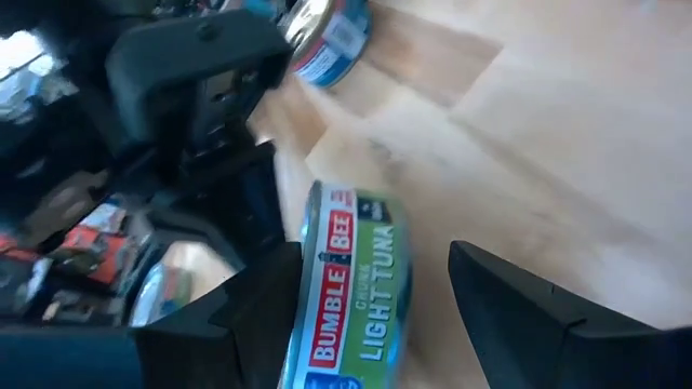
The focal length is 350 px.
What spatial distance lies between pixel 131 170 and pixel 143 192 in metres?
0.011

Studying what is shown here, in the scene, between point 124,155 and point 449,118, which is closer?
point 124,155

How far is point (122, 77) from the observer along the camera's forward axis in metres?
0.093

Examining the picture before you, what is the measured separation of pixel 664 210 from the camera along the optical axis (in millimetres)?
98

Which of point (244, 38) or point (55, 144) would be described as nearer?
point (244, 38)

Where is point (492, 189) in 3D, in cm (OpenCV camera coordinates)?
(5.9, -0.3, 14.4)

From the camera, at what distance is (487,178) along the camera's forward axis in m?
0.147

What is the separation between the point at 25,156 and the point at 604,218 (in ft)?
0.656

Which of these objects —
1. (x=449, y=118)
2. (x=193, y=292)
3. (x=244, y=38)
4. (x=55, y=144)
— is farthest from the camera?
(x=193, y=292)

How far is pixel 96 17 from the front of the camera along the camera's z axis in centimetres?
15.8

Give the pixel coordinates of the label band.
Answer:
(362, 275)

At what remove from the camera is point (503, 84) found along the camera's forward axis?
0.522 ft

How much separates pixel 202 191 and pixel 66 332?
0.126 metres

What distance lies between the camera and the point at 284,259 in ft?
0.293

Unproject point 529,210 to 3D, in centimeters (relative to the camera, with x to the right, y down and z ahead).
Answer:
(6.7, 0.5, 12.8)

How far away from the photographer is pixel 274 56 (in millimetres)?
112

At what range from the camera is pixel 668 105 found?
107 mm

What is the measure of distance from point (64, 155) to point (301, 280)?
0.108 metres
